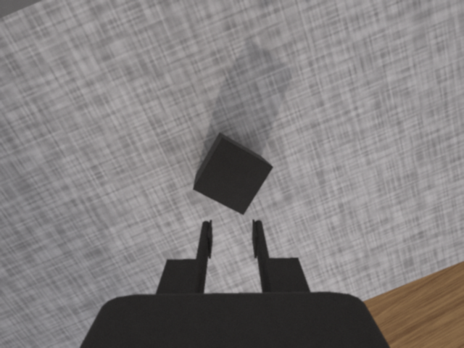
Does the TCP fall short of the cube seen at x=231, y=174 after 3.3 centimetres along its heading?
Yep
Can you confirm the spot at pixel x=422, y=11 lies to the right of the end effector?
Yep
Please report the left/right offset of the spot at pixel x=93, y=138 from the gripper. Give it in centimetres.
12.2 centimetres left
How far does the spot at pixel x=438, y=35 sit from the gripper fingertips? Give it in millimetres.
255 millimetres
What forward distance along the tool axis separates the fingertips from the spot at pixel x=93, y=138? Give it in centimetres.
8.7 centimetres
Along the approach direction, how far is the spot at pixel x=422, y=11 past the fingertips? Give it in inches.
5.0 inches
